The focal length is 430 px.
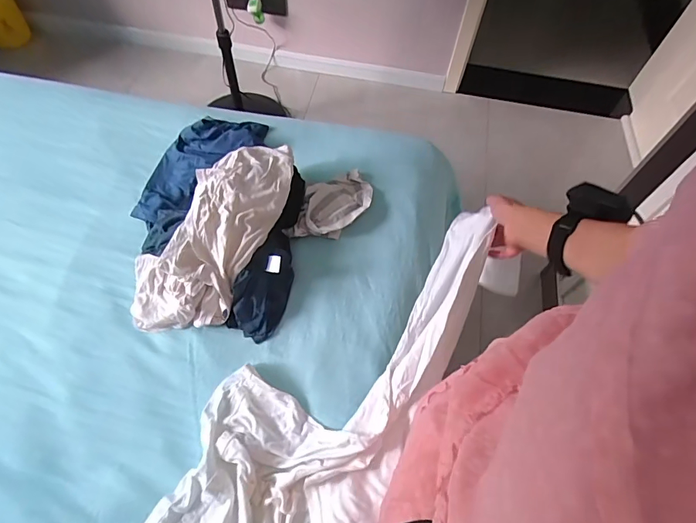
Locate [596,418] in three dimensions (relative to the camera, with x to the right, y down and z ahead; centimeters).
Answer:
(8.3, 5.3, 14.4)

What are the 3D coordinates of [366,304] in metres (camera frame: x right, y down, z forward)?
(0.035, 0.081, 0.815)

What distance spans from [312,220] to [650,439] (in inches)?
29.88

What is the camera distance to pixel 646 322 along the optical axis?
0.148m

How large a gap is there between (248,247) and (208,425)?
0.300 metres

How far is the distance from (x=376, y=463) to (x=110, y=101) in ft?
3.290

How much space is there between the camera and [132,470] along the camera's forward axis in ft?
2.182

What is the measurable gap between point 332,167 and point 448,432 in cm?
72.1

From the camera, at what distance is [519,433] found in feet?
0.592

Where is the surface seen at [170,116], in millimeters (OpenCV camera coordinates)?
(-420, -343, 1016)

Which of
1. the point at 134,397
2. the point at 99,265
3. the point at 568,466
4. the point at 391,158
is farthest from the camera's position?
the point at 391,158

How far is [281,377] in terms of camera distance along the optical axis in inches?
29.28

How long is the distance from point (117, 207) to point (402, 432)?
717mm

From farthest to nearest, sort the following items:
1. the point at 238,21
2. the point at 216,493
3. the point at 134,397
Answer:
1. the point at 238,21
2. the point at 134,397
3. the point at 216,493

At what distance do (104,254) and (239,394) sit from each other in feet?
1.301

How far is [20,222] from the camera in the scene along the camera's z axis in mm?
878

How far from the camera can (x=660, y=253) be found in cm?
16.3

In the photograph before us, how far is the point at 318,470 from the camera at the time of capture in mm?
639

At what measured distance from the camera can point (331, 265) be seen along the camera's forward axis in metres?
0.843

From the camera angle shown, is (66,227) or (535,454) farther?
(66,227)

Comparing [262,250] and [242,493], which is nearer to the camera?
[242,493]

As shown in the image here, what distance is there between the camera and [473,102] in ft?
6.038

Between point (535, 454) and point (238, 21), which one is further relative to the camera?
point (238, 21)
